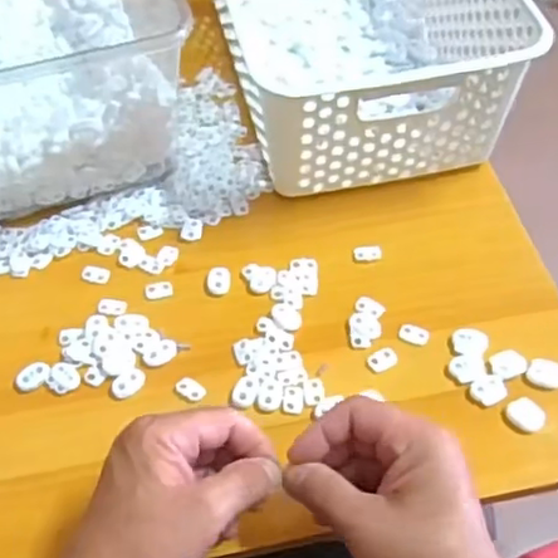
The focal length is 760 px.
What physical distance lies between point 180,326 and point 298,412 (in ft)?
0.340

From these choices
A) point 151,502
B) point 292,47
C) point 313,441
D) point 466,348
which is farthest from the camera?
point 292,47

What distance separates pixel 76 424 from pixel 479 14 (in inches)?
17.22

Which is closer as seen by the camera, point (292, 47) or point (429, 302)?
point (429, 302)

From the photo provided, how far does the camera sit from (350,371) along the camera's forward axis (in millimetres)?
500

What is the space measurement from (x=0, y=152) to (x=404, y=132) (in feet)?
0.935

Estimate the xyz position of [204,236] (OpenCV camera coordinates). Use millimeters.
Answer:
(-56, -30, 574)

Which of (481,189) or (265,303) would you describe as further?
(481,189)

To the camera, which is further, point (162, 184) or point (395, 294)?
point (162, 184)

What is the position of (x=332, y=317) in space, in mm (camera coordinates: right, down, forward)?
(36, 27, 523)

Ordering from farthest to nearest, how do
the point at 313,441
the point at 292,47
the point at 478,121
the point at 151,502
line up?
the point at 292,47
the point at 478,121
the point at 313,441
the point at 151,502

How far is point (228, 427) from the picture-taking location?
393 mm

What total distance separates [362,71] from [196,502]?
0.431 m

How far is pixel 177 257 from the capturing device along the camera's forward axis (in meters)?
0.561

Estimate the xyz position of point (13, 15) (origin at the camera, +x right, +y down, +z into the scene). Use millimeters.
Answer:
(-231, -226, 682)

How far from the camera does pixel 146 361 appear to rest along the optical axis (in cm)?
50.2

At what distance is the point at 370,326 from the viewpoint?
51.9cm

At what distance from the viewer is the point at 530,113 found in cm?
167.8

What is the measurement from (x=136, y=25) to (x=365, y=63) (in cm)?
19.5

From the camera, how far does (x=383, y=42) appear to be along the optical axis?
69.8 centimetres

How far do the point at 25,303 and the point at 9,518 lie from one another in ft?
0.522

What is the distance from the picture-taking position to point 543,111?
1.668 metres

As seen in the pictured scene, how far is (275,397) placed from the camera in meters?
0.486
